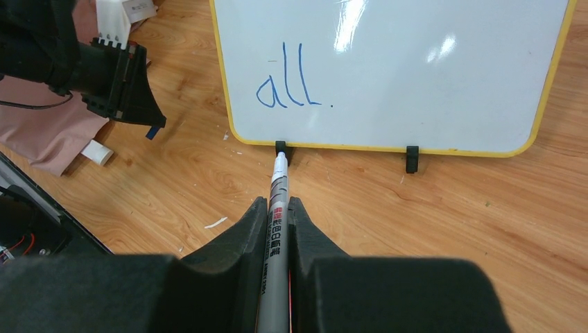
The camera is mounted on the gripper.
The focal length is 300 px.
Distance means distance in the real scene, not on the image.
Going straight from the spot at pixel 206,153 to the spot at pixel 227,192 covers 8.1 centimetres.
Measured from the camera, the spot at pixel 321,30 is 31.6 centimetres away.
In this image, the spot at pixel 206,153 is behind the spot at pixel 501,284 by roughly 17.0 centimetres.
